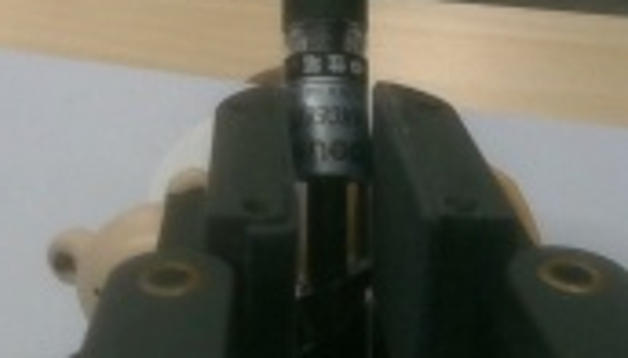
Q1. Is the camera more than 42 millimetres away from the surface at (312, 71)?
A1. yep

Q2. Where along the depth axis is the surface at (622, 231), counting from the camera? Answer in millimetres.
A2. 254 millimetres

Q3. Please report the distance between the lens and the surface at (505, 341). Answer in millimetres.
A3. 73 millimetres

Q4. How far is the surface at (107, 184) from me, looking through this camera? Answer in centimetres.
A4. 28.3 centimetres

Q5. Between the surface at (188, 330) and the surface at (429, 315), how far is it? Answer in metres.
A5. 0.024 metres

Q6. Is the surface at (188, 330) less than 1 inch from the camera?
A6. nope

